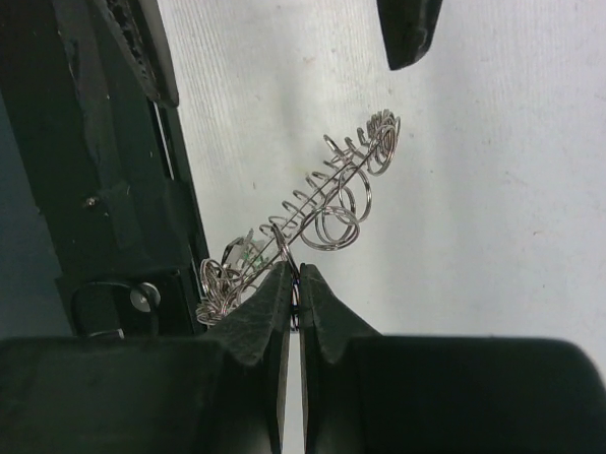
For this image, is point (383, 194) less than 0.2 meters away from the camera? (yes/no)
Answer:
No.
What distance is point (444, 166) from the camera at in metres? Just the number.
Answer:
0.366
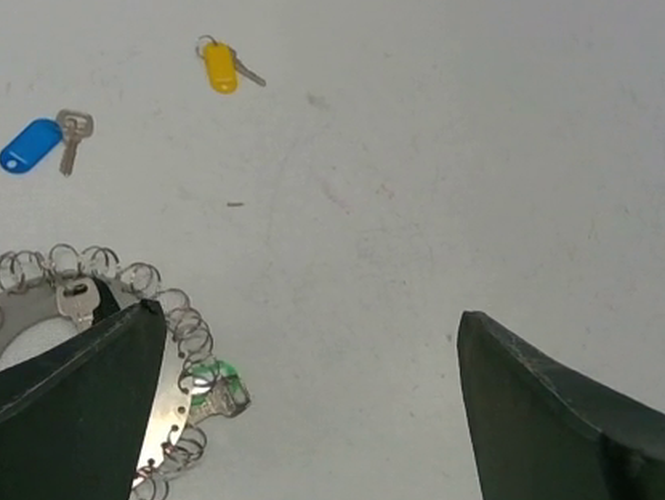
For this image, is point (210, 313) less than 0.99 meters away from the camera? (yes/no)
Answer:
Yes.
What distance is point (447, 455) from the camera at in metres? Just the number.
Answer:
0.426
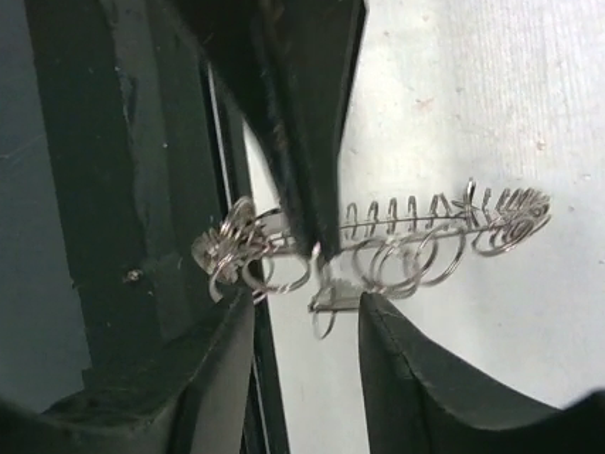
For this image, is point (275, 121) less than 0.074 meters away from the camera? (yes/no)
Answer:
No.
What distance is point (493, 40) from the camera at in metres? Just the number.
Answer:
0.348
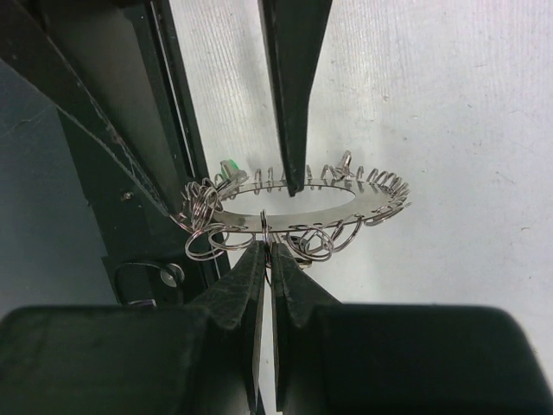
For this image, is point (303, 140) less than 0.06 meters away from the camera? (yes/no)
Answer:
No.
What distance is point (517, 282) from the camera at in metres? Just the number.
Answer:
0.353
